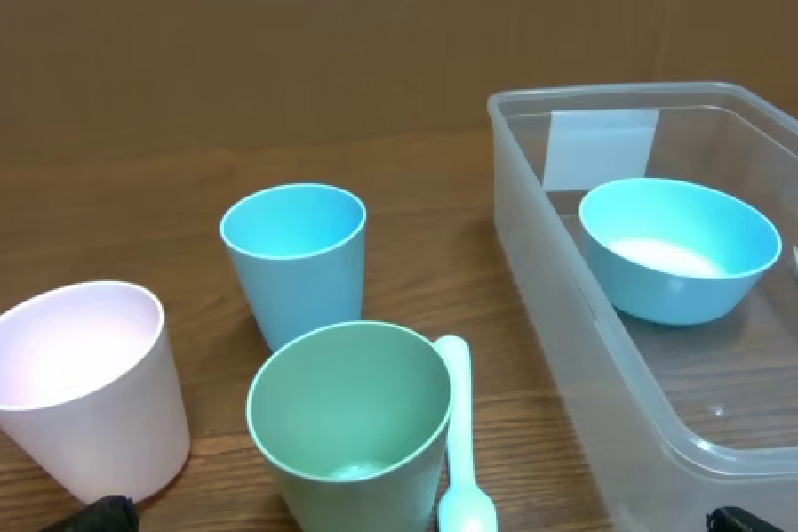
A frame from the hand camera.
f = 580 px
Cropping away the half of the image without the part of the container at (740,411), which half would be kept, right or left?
Right
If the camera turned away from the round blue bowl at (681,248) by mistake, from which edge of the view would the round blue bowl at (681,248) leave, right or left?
Right
